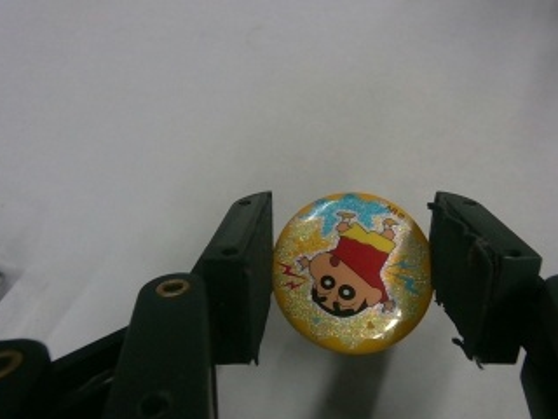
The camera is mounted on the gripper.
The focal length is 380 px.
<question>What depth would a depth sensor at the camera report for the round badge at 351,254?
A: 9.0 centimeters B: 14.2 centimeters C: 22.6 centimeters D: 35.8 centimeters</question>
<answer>A</answer>
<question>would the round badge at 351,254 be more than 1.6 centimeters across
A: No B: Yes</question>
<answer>B</answer>
